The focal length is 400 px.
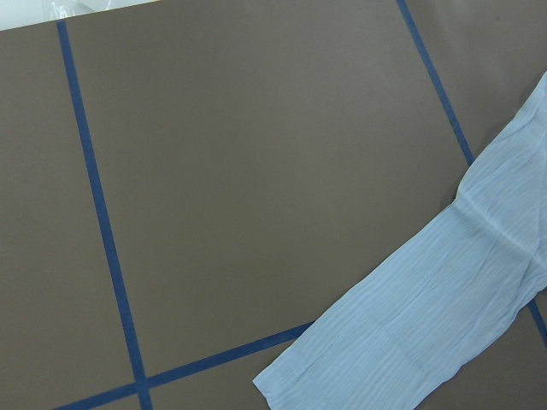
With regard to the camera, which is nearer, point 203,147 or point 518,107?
point 203,147

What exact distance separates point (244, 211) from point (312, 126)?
124mm

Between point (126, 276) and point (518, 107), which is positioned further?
point (518, 107)

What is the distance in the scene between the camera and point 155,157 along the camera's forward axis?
41.7cm

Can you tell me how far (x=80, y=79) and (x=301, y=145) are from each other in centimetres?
25.0

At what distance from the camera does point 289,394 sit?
0.37 metres

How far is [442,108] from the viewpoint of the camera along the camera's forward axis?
46.7cm

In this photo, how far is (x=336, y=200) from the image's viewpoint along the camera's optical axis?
0.43 metres

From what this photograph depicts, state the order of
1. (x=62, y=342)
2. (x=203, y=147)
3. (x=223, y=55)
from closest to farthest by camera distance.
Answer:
1. (x=62, y=342)
2. (x=203, y=147)
3. (x=223, y=55)

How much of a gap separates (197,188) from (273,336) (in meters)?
0.17

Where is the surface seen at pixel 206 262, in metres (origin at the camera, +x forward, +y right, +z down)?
(0.397, -0.067, 0.055)

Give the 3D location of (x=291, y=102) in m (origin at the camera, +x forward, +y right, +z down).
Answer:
(0.448, 0.020, -0.118)

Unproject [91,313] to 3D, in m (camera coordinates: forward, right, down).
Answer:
(0.375, -0.172, 0.101)

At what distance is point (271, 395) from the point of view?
0.37 m

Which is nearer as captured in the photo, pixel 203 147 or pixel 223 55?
pixel 203 147

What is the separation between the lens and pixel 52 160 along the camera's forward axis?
40.6 centimetres

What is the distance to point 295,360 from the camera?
1.250 ft

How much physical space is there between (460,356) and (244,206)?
0.27 m

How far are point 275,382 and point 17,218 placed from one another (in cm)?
29.6

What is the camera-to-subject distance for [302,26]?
18.68 inches

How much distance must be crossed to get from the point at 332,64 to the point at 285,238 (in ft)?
0.71

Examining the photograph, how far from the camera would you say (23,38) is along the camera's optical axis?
43.5 centimetres

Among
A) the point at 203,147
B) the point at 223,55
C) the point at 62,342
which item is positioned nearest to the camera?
the point at 62,342
